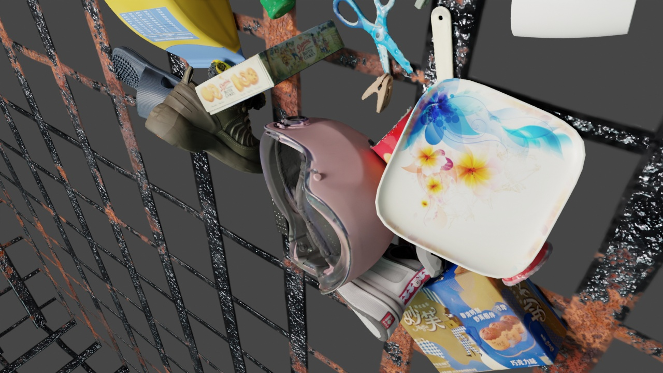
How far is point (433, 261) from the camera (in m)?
0.533
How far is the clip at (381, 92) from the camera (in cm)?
60.3
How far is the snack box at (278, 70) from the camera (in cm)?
61.7
